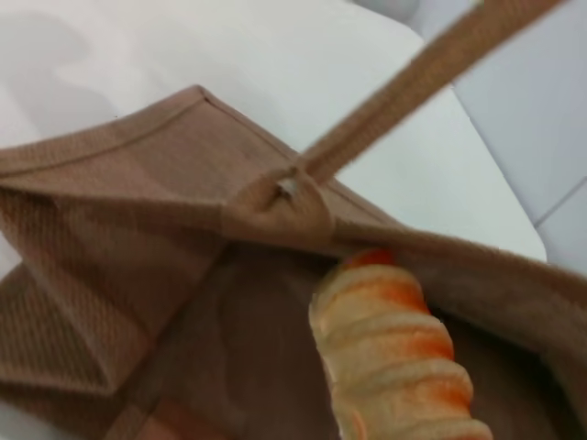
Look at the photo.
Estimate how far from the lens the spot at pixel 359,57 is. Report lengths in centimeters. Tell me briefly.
59.7 centimetres, roughly.
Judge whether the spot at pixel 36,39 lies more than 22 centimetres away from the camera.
yes
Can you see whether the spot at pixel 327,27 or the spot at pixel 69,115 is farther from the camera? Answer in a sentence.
The spot at pixel 327,27 lies farther out.
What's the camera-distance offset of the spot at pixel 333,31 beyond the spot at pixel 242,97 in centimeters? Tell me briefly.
Around 17.2 centimetres deeper.
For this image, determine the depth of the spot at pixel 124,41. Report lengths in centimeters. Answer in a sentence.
The spot at pixel 124,41 sits about 41.4 centimetres away.
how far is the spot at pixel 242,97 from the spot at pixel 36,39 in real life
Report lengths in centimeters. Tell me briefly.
~14.8 centimetres
